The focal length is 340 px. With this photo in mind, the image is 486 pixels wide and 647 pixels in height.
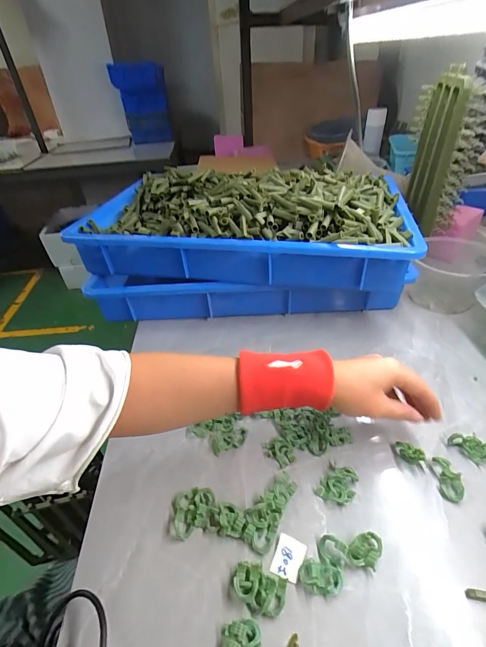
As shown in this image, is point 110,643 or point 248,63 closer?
point 110,643

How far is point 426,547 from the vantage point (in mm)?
320

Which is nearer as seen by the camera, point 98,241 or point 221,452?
point 221,452

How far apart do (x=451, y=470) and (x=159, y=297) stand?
1.539ft

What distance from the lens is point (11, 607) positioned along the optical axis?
398mm

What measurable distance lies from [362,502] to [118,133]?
2.83 meters

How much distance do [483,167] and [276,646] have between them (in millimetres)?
1073

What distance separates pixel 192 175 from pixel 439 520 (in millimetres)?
714

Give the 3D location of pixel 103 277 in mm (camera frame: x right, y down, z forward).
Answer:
(-250, -82, 608)

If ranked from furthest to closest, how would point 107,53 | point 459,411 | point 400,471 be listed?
point 107,53 → point 459,411 → point 400,471

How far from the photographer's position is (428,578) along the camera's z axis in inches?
11.87

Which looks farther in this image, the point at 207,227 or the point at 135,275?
the point at 135,275

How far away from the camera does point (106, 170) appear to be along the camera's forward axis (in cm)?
170.7

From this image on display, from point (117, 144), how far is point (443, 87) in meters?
1.84

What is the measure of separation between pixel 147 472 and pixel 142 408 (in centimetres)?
12.3

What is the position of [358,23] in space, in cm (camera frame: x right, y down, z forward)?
(23.1, -60.0, 67.8)

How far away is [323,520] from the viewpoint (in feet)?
1.12

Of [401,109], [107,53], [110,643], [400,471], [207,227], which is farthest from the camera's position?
[107,53]

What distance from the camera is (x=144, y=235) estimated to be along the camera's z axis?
542mm

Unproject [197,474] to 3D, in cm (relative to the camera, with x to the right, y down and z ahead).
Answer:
(-5.1, 17.1, 38.5)

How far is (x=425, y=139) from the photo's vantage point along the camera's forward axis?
2.259 ft

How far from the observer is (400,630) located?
0.899 feet

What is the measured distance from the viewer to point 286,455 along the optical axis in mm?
395
